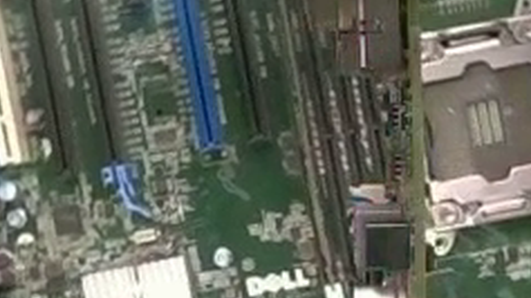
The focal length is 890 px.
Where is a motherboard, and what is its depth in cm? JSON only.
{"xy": [166, 144], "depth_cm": 37.4}
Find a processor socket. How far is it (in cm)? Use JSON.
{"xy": [505, 160], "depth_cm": 37.6}
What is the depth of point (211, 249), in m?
0.377
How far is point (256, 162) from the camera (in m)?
0.376
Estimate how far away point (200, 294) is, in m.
0.378
